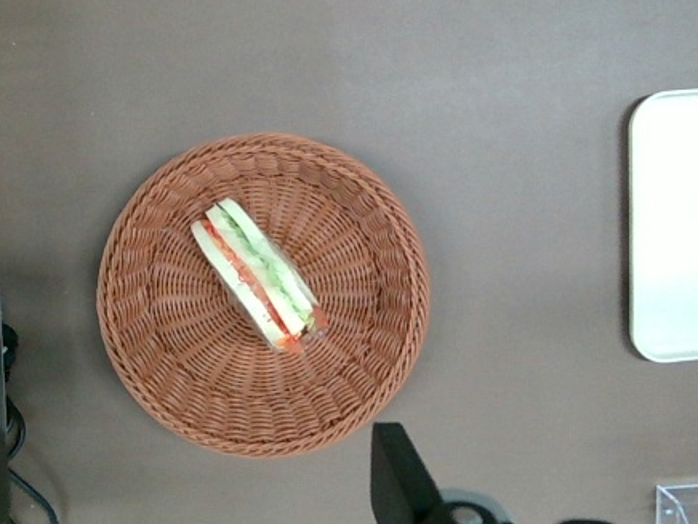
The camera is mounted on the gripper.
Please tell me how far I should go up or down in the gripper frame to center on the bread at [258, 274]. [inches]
The gripper's vertical error to the bread at [258, 274], expressed in its own frame, is 1.7 inches down.

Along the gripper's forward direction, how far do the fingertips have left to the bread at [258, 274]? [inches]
13.4 inches or so.

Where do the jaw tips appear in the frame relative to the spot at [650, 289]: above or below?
In the frame, the jaw tips are below the spot at [650, 289].

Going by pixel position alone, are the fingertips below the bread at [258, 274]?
Yes.

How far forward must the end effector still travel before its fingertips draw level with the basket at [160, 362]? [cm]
40.4 centimeters more.

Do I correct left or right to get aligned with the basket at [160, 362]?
I'd say left.

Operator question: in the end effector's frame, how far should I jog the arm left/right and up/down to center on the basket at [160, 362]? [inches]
Move the gripper 3.7 inches to the left and 5.7 inches down.

